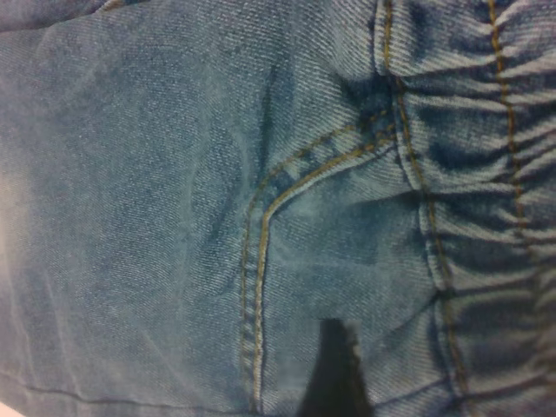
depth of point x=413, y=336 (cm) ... 13.7
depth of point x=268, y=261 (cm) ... 16.7
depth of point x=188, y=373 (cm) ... 20.1
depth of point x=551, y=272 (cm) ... 11.6
